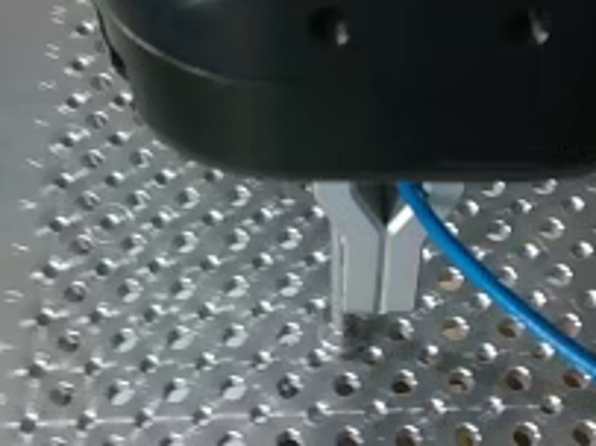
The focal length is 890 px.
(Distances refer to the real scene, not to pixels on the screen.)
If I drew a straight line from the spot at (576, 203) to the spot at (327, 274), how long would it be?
Approx. 4.0 inches
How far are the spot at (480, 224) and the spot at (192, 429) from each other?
Approx. 5.2 inches
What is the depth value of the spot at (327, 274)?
Approx. 13.2 inches
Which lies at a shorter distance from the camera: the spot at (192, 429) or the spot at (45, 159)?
The spot at (192, 429)
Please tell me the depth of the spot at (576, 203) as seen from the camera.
Approx. 13.5 inches
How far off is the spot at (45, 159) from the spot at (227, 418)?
Approx. 5.3 inches
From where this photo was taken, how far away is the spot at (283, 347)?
Approx. 12.6 inches
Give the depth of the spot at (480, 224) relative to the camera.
Approx. 13.4 inches
